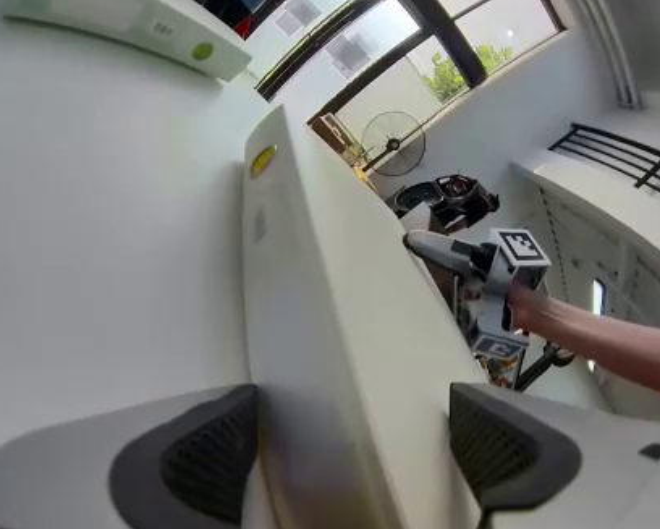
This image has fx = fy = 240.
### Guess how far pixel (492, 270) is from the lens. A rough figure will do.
Depth: 0.23 meters.

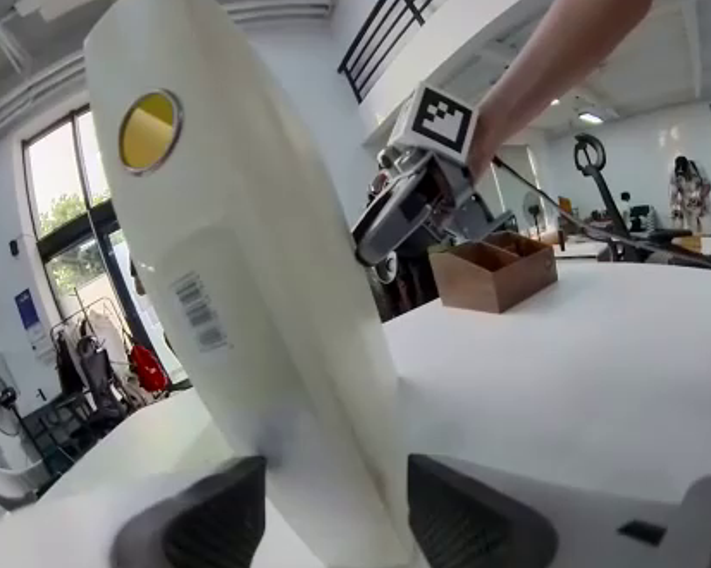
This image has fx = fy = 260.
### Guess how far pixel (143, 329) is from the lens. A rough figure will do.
Depth: 2.67 meters.

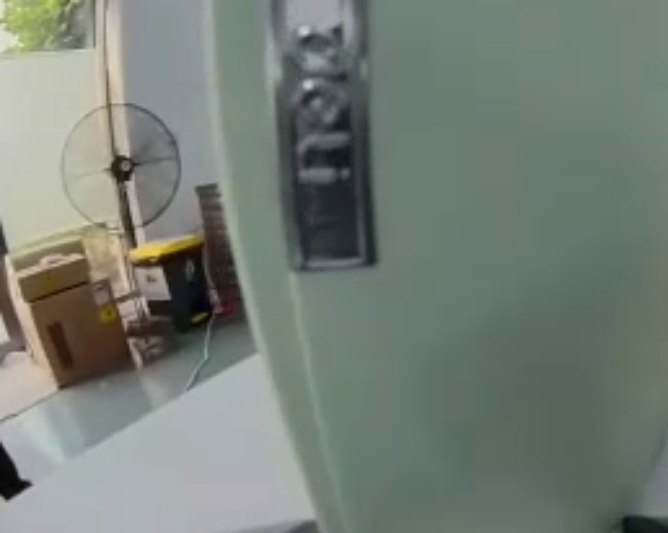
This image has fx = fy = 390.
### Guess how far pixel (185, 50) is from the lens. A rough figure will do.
Depth: 2.94 meters.

